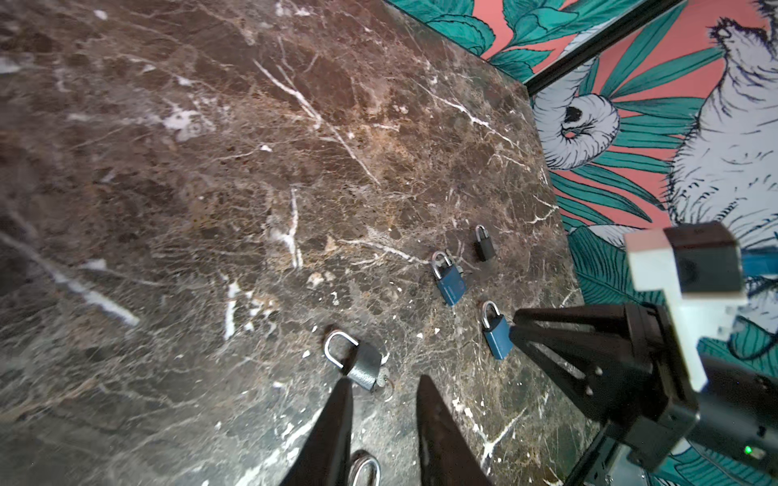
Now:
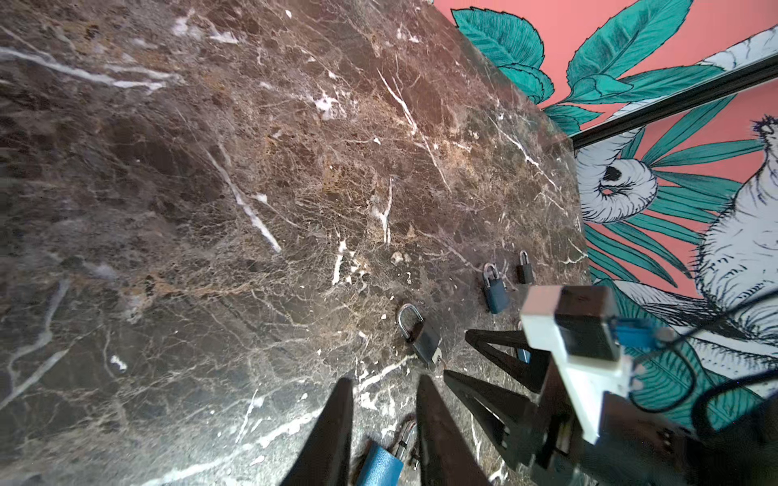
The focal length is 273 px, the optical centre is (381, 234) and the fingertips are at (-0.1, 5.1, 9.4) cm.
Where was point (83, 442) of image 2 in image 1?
out of view
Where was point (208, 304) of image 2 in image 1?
[30, 425]
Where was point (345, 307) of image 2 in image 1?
[249, 360]
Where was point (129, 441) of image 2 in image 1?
out of view
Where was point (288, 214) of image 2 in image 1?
[143, 273]
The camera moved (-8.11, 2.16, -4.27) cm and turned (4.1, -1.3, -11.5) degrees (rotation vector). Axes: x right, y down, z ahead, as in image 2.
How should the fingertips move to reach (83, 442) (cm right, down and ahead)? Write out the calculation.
In image 1: out of view, so can't triangulate
Estimated depth ~ 14.2 cm
Right of the camera ~ -15.5 cm
Down from the camera ~ 10.2 cm
From the fingertips = (right, down, depth) - fingertips = (-15.5, 10.2, 14.2) - (-0.1, 5.1, 9.4) = (-15.4, 5.1, 4.8) cm
Between the fingers? no
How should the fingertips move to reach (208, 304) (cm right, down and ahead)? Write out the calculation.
In image 1: (30, 425)
Lens distortion: small
With the camera's turn undone = (30, 425) rotated by (-4.1, 1.3, 11.5) degrees = (-2, 373)
Disparity in x = -2 - 208 = -210 px
Pixels from centre = -2 - 381 = -383 px
Depth = (focal length * move right - pixels from centre * move ahead) / disparity = (273 * (-8.11) - (-383) * (-4.27)) / (-210) = (-2214.03 - 1635.41) / (-210) = -3849.44 / (-210) = 18.3 cm
Right of the camera ~ -11.5 cm
Down from the camera ~ 4.4 cm
From the fingertips = (right, down, depth) - fingertips = (-11.5, 4.4, 18.3) - (-0.1, 5.1, 9.4) = (-11.4, -0.7, 8.9) cm
Between the fingers? no
